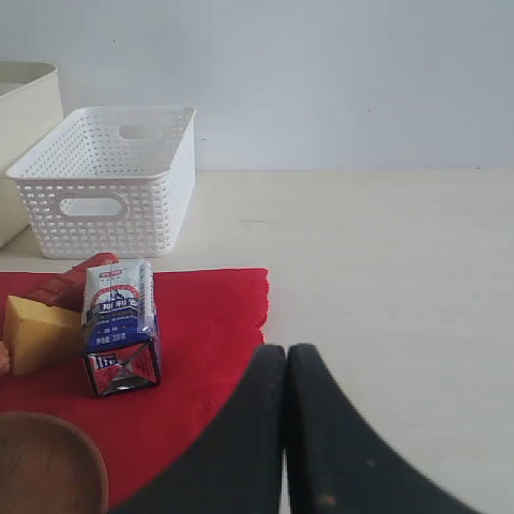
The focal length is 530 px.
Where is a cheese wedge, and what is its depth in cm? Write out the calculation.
Location: (41, 332)
Edges: (39, 302), (46, 366)
Apparent size = √((46 − 39)² + (366 − 302)²) = 64 px
Physical size ≈ 4.7 cm
Depth = focal length × physical size / apparent size = 530 × 4.7 / 64 = 38.9 cm
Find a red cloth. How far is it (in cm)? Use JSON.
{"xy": [212, 311], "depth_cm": 43.1}
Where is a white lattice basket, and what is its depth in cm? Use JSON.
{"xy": [105, 184], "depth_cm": 46.9}
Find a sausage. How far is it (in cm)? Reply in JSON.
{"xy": [62, 291], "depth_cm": 42.7}
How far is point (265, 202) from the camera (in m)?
0.618
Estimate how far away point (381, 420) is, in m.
0.346
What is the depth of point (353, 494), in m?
0.064
